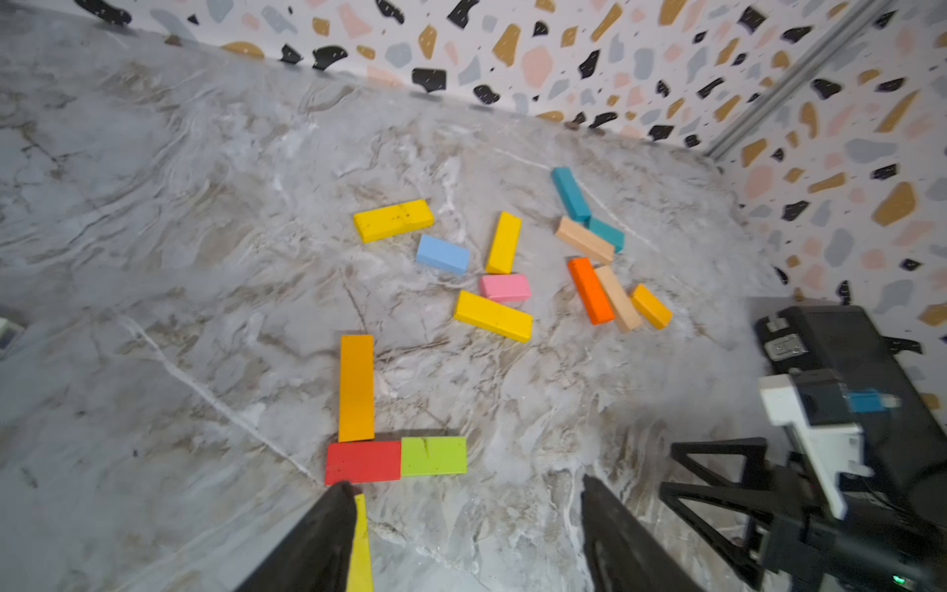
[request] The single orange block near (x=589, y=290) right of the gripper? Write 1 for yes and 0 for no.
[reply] 1
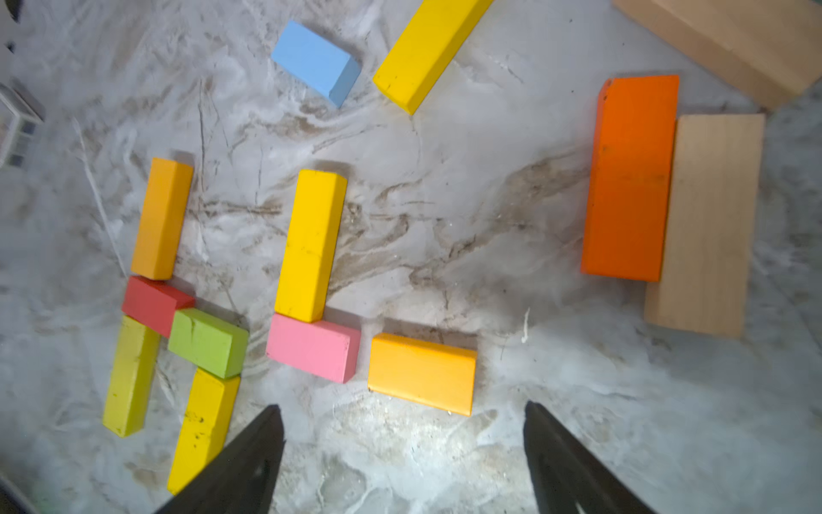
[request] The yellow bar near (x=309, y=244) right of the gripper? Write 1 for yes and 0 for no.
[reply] 0
